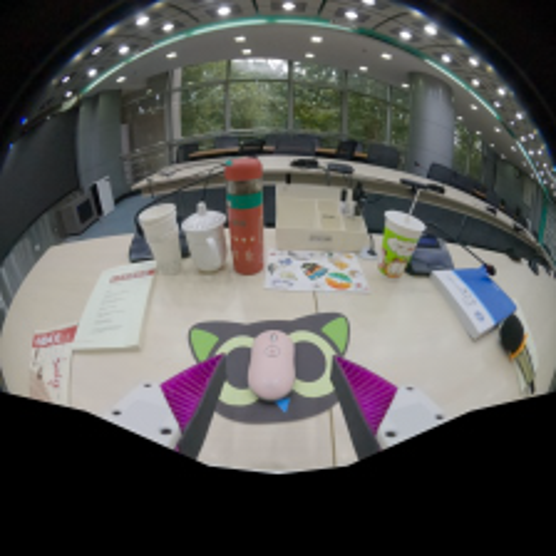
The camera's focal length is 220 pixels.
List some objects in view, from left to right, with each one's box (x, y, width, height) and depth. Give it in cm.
- pale green booklet: [74, 261, 82, 89]; 31.6 cm
- white cup: [139, 204, 42, 72]; 35.7 cm
- white lidded mug: [181, 201, 45, 72]; 37.0 cm
- gray cat-shaped mouse pad: [189, 313, 161, 111]; 31.5 cm
- red bottle: [226, 159, 37, 117]; 34.7 cm
- pink computer mouse: [248, 330, 47, 72]; 23.4 cm
- sticker sheet: [266, 251, 104, 42]; 45.5 cm
- beige storage box: [276, 186, 94, 65]; 51.5 cm
- green paper cup: [377, 211, 47, 67]; 35.1 cm

